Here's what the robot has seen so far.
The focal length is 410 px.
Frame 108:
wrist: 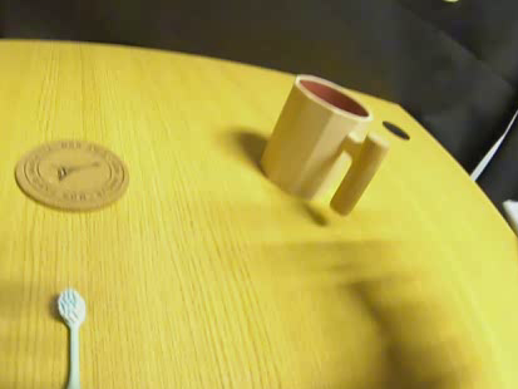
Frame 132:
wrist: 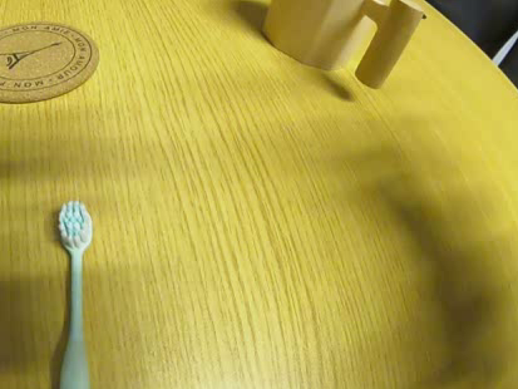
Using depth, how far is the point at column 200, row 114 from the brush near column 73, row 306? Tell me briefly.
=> Best guess: 13.8 cm.
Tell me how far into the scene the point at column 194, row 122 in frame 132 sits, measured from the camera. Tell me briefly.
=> Around 21.8 cm.
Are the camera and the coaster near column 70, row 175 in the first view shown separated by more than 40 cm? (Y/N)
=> N
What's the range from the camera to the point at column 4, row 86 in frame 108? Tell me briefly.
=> The camera is 35.1 cm from the point at column 4, row 86 in frame 108.
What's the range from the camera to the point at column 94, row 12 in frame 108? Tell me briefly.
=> Its depth is about 46.5 cm.
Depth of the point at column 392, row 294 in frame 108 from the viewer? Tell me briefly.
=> Looks like 32.8 cm.
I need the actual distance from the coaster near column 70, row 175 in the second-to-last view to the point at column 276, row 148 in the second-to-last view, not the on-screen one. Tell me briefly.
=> Around 18.9 cm, point to point.
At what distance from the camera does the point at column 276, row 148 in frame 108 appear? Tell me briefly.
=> Around 37.7 cm.
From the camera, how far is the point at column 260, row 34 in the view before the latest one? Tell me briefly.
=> Around 59.5 cm.
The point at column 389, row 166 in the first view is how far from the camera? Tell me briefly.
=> About 56.0 cm.
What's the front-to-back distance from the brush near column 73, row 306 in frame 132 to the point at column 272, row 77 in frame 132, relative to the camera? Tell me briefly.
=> I'd say 13.5 cm.
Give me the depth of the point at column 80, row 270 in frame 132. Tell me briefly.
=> 14.5 cm.
